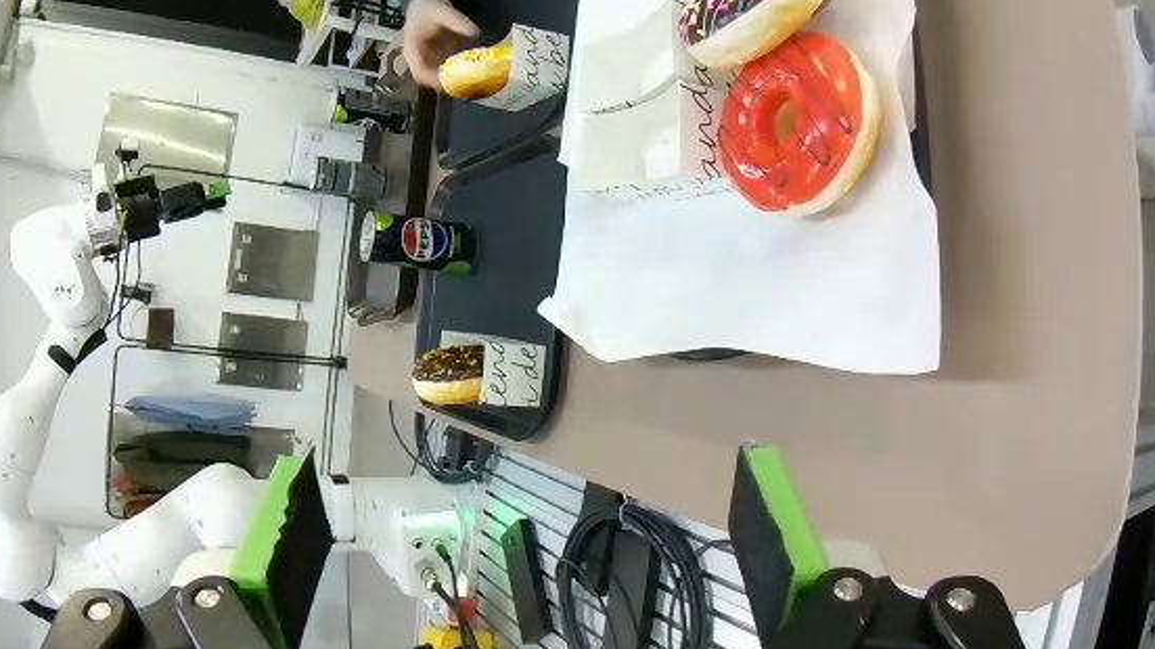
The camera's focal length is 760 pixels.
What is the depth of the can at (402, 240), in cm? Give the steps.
True span ≈ 11.8 cm
Edge pixels: (360, 234), (474, 250)
Span in the image = √((474 − 360)² + (250 − 234)²) = 115 px
Distance from the camera = focal length × true span / span in the image = 760 × 11.8 / 115 = 78.0 cm
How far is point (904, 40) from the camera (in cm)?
29.7
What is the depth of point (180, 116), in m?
3.443
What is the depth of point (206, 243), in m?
3.460
